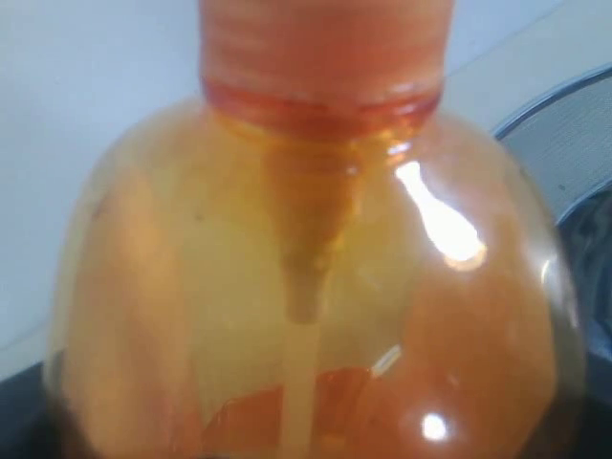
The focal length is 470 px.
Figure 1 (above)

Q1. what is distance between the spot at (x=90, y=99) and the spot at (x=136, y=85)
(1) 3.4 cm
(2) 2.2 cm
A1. 1

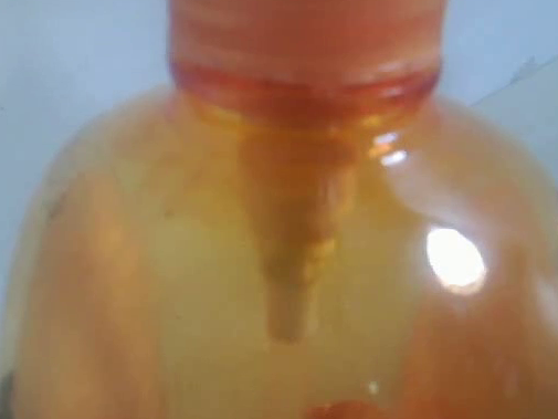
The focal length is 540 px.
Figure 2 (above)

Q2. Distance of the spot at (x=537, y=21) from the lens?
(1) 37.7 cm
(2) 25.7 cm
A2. 1

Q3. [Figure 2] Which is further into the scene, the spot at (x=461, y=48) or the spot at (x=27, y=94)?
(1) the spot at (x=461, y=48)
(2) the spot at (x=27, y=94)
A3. 1

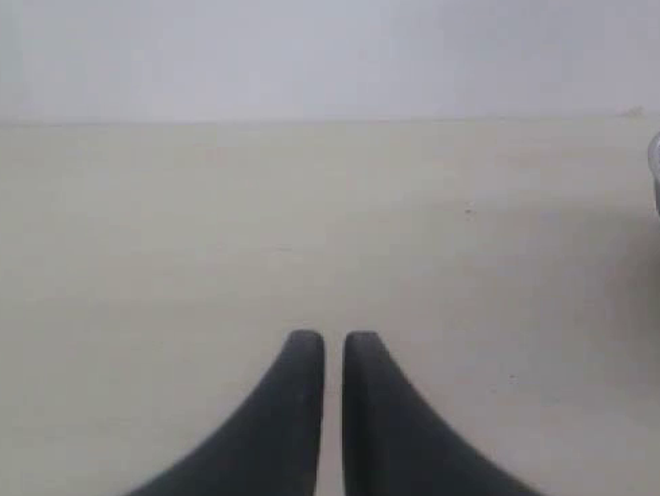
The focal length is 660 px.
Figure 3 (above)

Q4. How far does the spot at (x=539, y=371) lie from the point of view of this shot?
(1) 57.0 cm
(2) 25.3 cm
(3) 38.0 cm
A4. 3

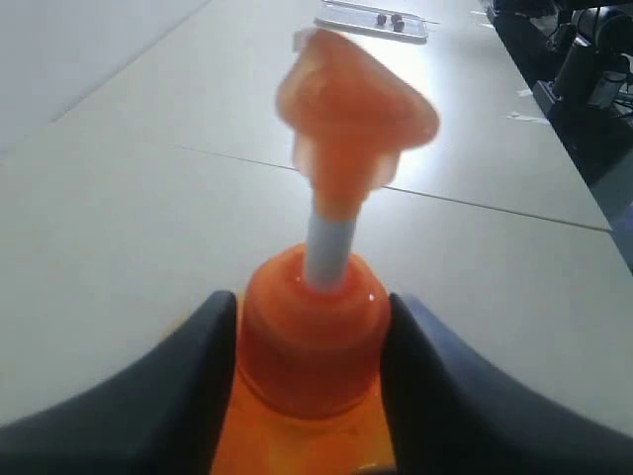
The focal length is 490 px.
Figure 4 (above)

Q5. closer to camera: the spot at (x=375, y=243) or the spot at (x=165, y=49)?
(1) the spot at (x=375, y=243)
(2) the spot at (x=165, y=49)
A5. 1

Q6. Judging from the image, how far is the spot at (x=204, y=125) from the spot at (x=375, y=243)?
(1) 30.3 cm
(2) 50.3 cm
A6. 1

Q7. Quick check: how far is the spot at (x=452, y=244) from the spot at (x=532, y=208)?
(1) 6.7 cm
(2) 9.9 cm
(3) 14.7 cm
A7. 3

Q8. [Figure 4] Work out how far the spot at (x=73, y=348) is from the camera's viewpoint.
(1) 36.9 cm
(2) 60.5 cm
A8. 1

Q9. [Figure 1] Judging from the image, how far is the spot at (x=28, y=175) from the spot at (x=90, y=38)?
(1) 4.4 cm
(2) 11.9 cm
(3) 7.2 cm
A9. 2

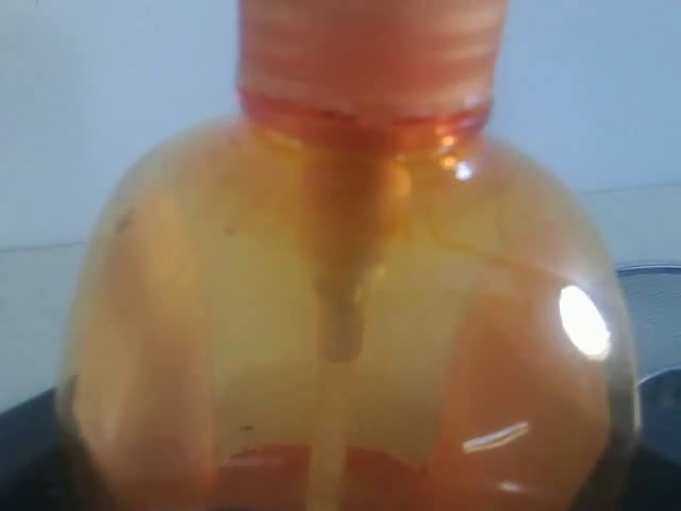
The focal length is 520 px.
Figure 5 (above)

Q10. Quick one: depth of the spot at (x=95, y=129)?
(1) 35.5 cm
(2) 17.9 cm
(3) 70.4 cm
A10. 1

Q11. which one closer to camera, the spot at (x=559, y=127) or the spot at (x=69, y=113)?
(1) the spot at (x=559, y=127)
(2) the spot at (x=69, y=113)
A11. 2

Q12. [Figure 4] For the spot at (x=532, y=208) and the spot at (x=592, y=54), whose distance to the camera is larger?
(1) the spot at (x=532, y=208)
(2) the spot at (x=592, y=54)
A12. 2

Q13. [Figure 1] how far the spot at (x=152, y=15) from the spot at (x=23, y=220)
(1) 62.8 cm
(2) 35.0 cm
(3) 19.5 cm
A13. 3

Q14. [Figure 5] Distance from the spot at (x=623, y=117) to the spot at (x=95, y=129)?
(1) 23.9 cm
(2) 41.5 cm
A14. 2

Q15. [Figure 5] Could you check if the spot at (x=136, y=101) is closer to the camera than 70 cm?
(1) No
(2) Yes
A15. 2

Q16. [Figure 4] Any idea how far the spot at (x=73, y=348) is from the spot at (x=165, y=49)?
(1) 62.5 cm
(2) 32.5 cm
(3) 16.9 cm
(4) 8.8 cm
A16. 1

